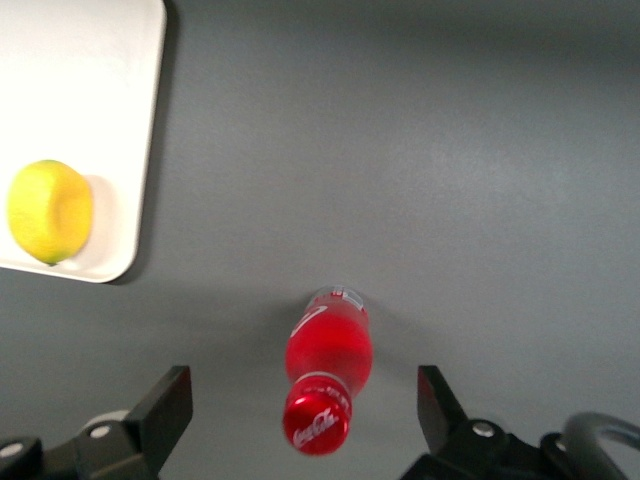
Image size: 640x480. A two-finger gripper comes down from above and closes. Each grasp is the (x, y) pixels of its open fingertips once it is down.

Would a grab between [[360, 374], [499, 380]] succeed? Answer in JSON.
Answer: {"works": false, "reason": "finger_hits_object"}

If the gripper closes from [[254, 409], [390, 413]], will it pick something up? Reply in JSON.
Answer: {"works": true}

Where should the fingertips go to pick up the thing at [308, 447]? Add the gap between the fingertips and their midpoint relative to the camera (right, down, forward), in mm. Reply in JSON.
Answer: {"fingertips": [[267, 382], [374, 397]], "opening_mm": 49, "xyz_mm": [-2, 68, 175]}

